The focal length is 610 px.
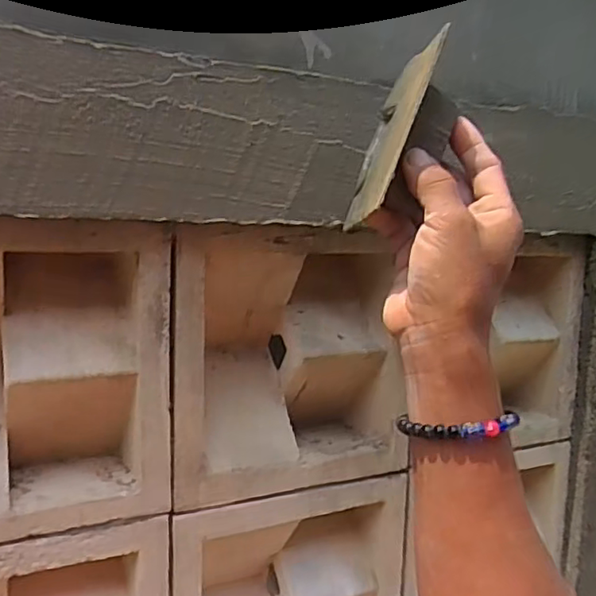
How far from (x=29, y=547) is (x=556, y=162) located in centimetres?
49.7

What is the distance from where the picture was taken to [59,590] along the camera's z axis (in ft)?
1.380

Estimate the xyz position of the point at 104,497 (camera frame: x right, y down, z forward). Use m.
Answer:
(-0.126, 0.130, 0.398)

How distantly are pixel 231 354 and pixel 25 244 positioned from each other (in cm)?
19.0

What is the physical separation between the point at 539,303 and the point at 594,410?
11.7 cm

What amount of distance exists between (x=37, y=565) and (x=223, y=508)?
0.124 m

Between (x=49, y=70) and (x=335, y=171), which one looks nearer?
(x=49, y=70)

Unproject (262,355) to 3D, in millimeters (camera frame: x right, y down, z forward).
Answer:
(-29, 47, 502)

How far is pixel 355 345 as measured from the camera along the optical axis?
1.566 ft

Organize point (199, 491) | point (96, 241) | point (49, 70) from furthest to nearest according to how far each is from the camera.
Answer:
point (199, 491) > point (96, 241) > point (49, 70)

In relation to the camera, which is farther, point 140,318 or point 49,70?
point 140,318

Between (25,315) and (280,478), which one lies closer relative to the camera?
(25,315)

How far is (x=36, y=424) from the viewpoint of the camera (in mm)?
407

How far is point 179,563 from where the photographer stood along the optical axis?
424mm

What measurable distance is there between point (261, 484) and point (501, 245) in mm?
245

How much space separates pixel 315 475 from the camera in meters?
0.469

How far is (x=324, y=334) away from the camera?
479 millimetres

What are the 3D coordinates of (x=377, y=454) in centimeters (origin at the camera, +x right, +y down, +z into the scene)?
(6.4, 12.7, 49.5)

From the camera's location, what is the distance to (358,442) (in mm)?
506

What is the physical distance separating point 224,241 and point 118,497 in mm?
184

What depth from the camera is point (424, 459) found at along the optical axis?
338 mm

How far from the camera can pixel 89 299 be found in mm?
420

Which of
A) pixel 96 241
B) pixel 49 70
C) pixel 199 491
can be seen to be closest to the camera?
pixel 49 70
